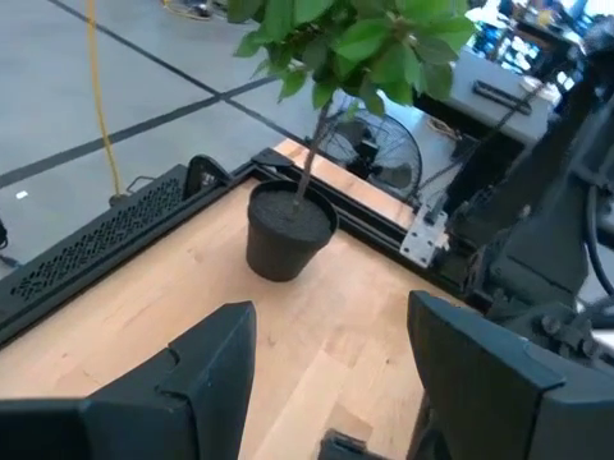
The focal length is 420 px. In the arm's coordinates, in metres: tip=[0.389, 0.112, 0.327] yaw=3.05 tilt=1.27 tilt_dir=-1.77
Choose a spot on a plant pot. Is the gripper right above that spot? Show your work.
Plant pot: pixel (289, 230)
Going straight down, the gripper lands: below the picture
Error right in the picture ≈ 0.061 m
Error up in the picture ≈ 0.324 m
Picture right, in the arm's axes = (cos(yaw), sin(yaw)) = (cos(3.05), sin(3.05)) = (-0.996, 0.091)
Picture up, in the arm's axes = (-sin(yaw), cos(yaw)) = (-0.091, -0.996)
Move = error right · picture right + error up · picture up = 0.061 · (-0.996, 0.091) + 0.324 · (-0.091, -0.996) = (-0.090, -0.317) m
New position = tip + move = (0.389, 0.112) + (-0.090, -0.317) = (0.299, -0.205) m
Length of the move = √((-0.090)² + (-0.317)²) = 0.330 m
Lined up (within 0.02 m)? 0.330 ≥ 0.02, so no
